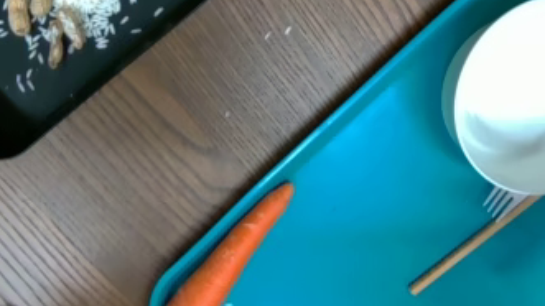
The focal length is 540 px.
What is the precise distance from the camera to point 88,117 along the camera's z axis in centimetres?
34.1

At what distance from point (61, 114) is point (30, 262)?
108 millimetres

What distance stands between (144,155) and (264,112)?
0.278 feet

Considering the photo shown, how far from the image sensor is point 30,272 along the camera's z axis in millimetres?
356

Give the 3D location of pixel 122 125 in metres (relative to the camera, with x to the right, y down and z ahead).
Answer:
(-0.098, -0.018, 0.345)

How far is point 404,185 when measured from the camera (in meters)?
0.380

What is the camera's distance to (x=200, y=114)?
35.1 cm

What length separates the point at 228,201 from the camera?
36.6 centimetres

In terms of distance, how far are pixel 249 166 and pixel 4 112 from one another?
163 mm

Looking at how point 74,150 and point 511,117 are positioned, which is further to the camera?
point 511,117

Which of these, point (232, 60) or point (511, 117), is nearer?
point (232, 60)

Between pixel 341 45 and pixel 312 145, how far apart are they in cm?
6.8

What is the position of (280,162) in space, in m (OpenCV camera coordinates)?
(0.005, 0.006, 0.351)

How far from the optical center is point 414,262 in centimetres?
39.4

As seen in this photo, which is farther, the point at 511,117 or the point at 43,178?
the point at 511,117

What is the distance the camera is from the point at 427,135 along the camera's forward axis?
375 mm

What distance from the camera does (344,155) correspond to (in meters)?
0.370

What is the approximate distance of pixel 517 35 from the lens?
363 millimetres

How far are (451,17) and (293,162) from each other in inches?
5.30

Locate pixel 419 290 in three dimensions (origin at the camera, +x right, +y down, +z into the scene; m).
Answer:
(0.107, 0.102, 0.397)

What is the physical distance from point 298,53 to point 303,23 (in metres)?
0.019
